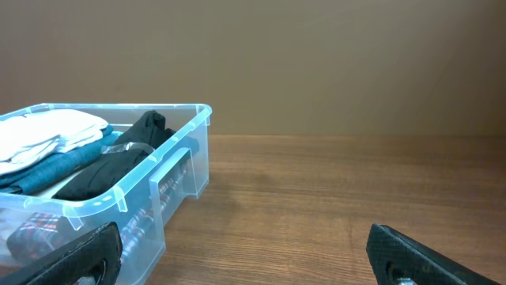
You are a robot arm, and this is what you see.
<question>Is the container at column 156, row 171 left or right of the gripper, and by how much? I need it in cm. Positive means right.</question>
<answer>-10.6</answer>
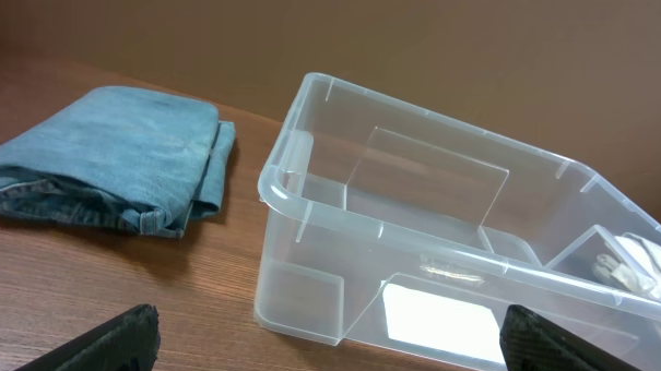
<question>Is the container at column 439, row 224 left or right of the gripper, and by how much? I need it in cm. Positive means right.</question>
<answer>14.5</answer>
